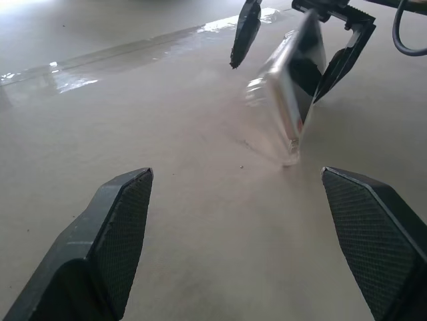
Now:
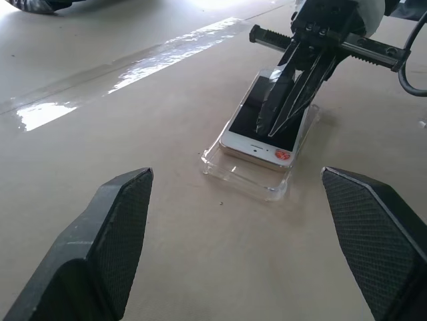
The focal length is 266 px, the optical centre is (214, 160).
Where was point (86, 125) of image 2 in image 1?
[119, 91]
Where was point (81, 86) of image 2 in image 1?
[119, 57]
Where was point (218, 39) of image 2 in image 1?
hidden
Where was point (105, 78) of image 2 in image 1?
[142, 52]
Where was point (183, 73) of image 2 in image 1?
[216, 54]
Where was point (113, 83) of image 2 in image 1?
[148, 57]
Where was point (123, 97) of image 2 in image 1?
[156, 71]
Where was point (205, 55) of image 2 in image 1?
hidden
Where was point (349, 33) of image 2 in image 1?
moved
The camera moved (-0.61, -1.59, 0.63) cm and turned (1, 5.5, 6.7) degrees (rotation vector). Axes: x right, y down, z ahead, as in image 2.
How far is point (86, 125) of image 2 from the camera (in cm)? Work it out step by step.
In image 1: (119, 91)
Lens distortion: small
Corrected for the turn = (119, 91) rotated by (-1, -5.5, -6.7) degrees = (82, 107)
Shift in y = 107 - 125 = -18 px
Pixels from centre = 107 - 160 = -53 px
Depth = (focal length × move down - pixels from centre × move ahead) / shift = (266 × (-1.59) - (-53) × 0.63) / (-18) = (-422.94 - (-33.39)) / (-18) = -389.55 / (-18) = 21.6 cm
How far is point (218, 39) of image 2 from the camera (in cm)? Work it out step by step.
In image 1: hidden, so can't triangulate
Estimated depth ≈ 35.8 cm
